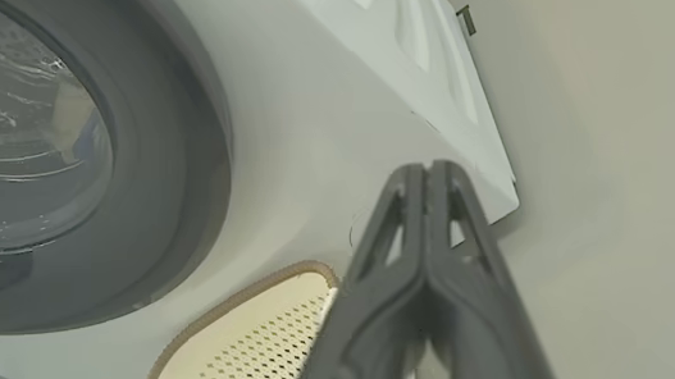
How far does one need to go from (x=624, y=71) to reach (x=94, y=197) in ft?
1.790

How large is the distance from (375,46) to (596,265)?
11.06 inches

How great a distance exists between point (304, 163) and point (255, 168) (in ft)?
0.138

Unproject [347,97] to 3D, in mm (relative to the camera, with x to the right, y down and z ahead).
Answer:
(9, -75, 521)

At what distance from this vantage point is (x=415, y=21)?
65.6cm

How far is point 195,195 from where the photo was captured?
0.542 m

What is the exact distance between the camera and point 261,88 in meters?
0.512

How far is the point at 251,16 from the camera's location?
46.3 centimetres

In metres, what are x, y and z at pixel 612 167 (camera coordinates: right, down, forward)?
(0.273, -0.020, 0.605)

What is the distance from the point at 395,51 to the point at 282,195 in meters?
0.167

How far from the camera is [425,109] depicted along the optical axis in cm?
54.1

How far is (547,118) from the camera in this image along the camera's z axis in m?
0.704

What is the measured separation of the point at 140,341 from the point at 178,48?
42.1cm

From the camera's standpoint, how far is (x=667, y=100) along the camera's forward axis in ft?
1.957

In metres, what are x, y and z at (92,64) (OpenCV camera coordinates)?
(-0.172, -0.090, 0.473)

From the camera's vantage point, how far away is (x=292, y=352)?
2.372ft

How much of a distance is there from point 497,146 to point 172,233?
0.319 m

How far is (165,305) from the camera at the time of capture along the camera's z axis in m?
0.714
